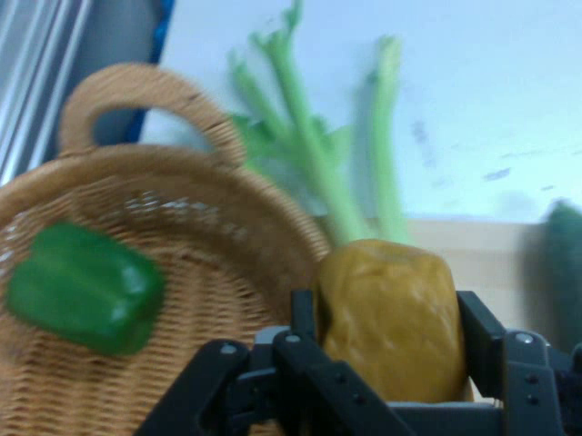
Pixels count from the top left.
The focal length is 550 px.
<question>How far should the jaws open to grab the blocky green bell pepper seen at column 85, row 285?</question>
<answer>about 0.078m</answer>
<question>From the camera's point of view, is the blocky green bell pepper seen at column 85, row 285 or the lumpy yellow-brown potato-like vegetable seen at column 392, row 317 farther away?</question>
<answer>the blocky green bell pepper</answer>
